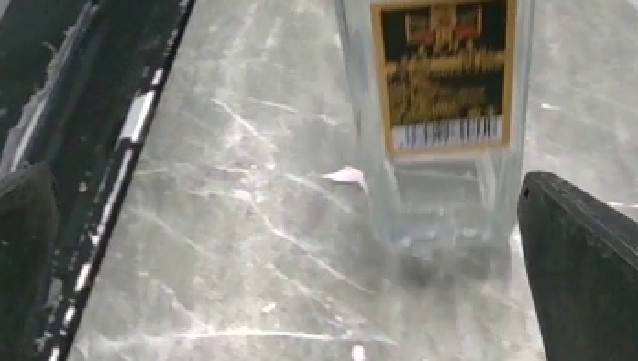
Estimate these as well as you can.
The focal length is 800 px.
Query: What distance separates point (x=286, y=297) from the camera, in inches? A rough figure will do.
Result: About 15 inches.
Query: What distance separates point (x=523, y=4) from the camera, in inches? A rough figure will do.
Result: About 10 inches.
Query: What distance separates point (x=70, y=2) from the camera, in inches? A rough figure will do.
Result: About 19 inches.
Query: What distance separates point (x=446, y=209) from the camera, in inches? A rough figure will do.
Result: About 13 inches.
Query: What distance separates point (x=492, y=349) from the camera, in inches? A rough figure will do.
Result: About 14 inches.
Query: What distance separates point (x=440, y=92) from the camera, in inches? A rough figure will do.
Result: About 11 inches.
